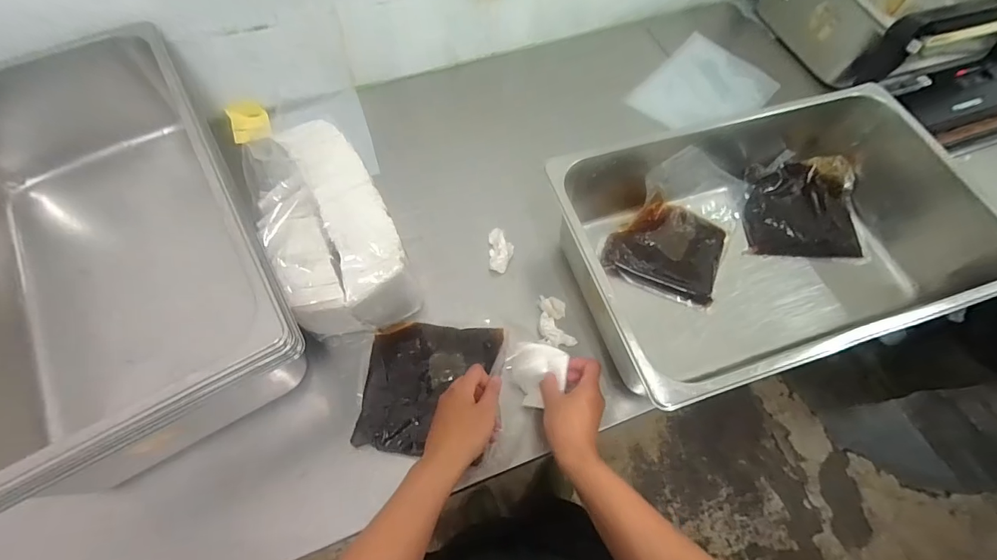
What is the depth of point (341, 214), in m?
0.508
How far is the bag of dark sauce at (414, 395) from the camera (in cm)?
55.8
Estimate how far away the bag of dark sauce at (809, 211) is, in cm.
69.6
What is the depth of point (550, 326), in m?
0.599
